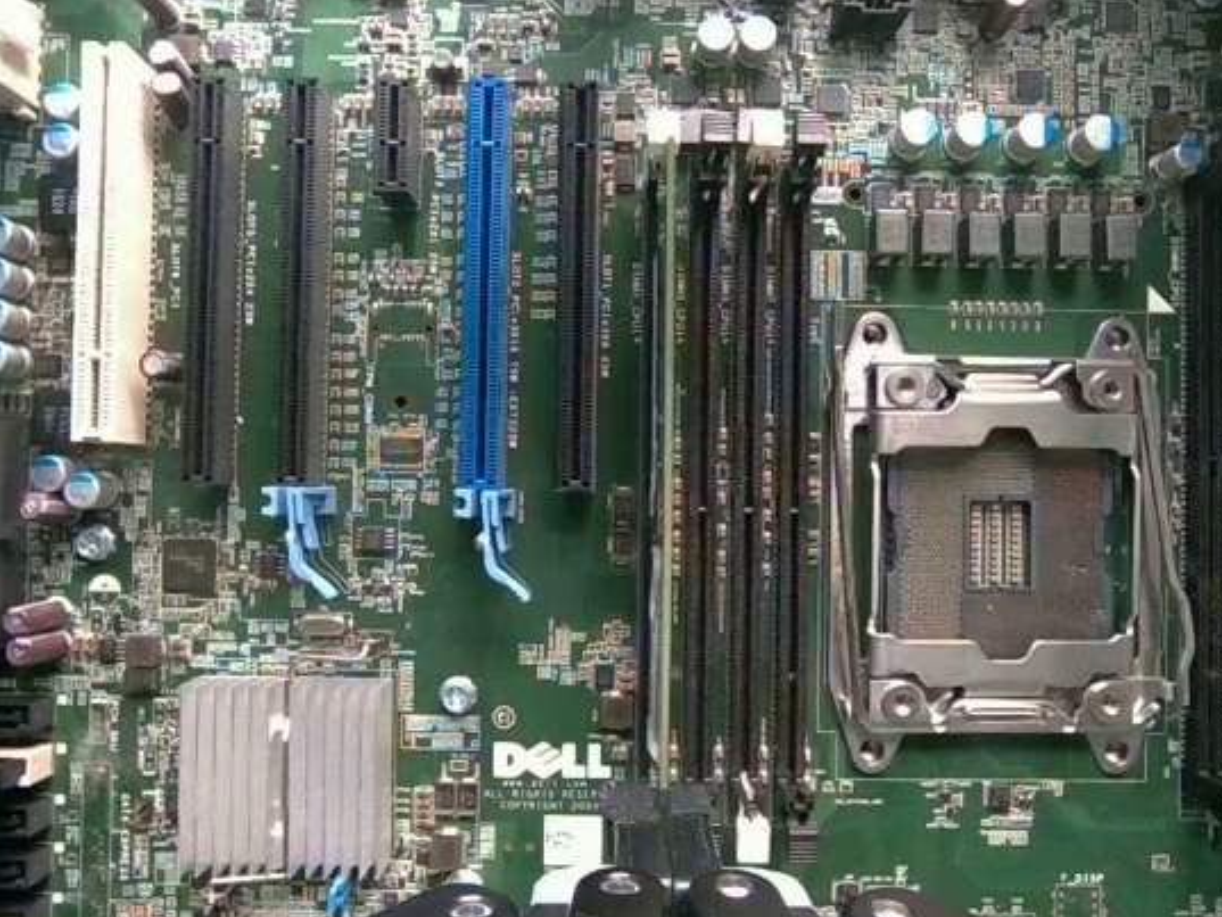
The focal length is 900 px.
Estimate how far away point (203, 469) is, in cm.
19.2
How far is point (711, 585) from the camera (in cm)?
20.1
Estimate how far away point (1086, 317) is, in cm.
20.5
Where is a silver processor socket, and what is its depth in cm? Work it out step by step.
Pixel: (1004, 540)
Endpoints: (1001, 358), (1001, 731)
Size in the image = 731 - 358 = 373 px
Physical size ~ 8.4 cm
Depth = focal length * physical size / size in the image = 900 * 8.4 / 373 = 20.3 cm
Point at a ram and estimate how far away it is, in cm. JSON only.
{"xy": [665, 492], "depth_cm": 19.8}
